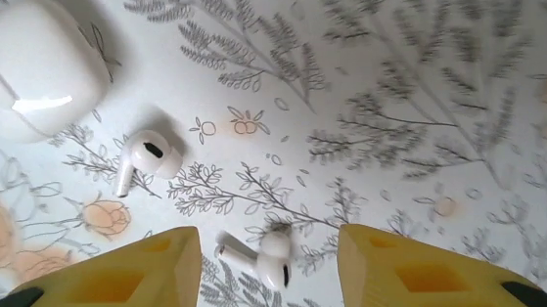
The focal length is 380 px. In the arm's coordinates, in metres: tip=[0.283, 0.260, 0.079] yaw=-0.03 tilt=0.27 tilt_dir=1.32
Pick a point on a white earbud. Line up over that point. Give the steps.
White earbud: at (269, 266)
Where the gripper would land: (257, 157)
Error right in the picture ~ 0.004 m
Error up in the picture ~ -0.047 m
Picture right, in the arm's axes = (cos(yaw), sin(yaw)) = (cos(-0.03), sin(-0.03)) = (1.000, -0.030)
Picture up, in the arm's axes = (-sin(yaw), cos(yaw)) = (0.030, 1.000)
Move = error right * picture right + error up * picture up = 0.004 * (1.000, -0.030) + (-0.047) * (0.030, 1.000) = (0.003, -0.047) m
Target = tip + move = (0.283, 0.260) + (0.003, -0.047) = (0.286, 0.213) m
Distance to move = sqrt(0.003**2 + (-0.047)**2) = 0.047 m
Already lined up (within 0.02 m)? 0.047 >= 0.02, so no
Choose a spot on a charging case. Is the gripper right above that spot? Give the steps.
Charging case: at (25, 68)
Where the gripper would land: (257, 157)
Error right in the picture ~ -0.076 m
Error up in the picture ~ 0.040 m
Picture right, in the arm's axes = (cos(yaw), sin(yaw)) = (cos(-0.03), sin(-0.03)) = (1.000, -0.030)
Picture up, in the arm's axes = (-sin(yaw), cos(yaw)) = (0.030, 1.000)
Move = error right * picture right + error up * picture up = -0.076 * (1.000, -0.030) + 0.040 * (0.030, 1.000) = (-0.075, 0.042) m
Target = tip + move = (0.283, 0.260) + (-0.075, 0.042) = (0.208, 0.302) m
Distance to move = sqrt((-0.075)**2 + 0.042**2) = 0.086 m
Lined up (within 0.02 m)? 0.086 >= 0.02, so no
